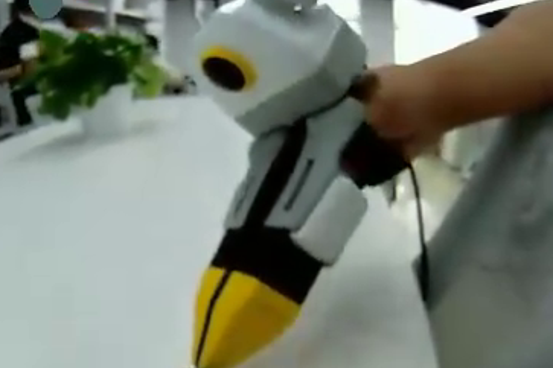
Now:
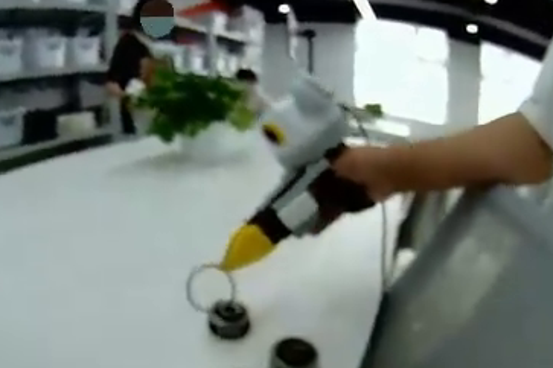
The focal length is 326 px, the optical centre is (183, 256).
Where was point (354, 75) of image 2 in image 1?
hidden
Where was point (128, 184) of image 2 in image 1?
[14, 177]
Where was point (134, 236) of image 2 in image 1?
[11, 248]
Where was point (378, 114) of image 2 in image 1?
hidden
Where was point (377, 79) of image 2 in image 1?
hidden
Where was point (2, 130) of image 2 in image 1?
out of view
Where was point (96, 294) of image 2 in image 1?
out of view
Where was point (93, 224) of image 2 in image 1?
out of view
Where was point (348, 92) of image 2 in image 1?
hidden
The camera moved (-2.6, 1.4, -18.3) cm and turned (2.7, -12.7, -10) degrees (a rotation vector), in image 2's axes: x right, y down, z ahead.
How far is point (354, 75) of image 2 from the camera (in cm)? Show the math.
In image 1: hidden, so can't triangulate
Depth by eye ≈ 395.3 cm
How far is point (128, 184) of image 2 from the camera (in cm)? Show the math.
In image 1: (14, 177)
Lens distortion: too large to triangulate
Depth by eye ≈ 77.4 cm
